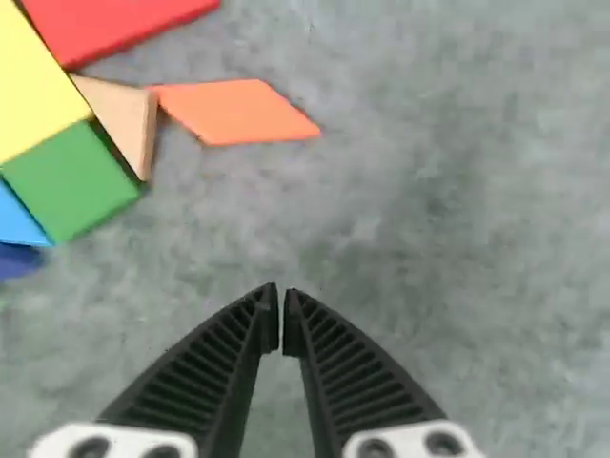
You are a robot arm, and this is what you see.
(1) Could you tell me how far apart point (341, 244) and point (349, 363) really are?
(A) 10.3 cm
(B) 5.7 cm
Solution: A
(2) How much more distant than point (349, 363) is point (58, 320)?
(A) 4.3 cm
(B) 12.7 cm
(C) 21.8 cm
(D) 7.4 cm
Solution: D
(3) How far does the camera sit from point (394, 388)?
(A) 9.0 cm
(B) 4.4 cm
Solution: A
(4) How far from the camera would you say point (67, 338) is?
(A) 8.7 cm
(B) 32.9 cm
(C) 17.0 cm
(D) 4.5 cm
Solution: C
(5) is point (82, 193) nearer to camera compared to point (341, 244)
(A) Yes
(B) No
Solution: A
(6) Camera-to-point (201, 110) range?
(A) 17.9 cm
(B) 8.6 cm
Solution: A
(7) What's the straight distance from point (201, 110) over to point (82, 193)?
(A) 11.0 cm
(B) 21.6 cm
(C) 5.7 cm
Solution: C
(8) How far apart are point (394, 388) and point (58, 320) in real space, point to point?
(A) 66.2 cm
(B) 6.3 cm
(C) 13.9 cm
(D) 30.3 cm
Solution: C
